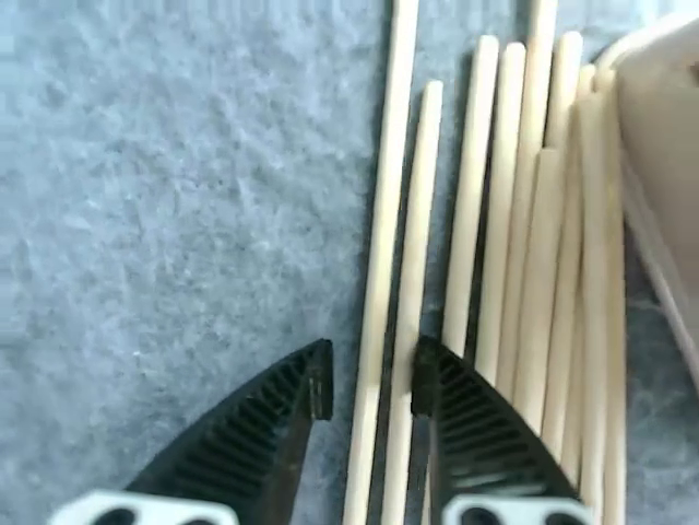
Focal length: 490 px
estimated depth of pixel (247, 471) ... 3 inches.
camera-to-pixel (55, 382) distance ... 4 inches.
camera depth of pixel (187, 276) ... 5 inches.
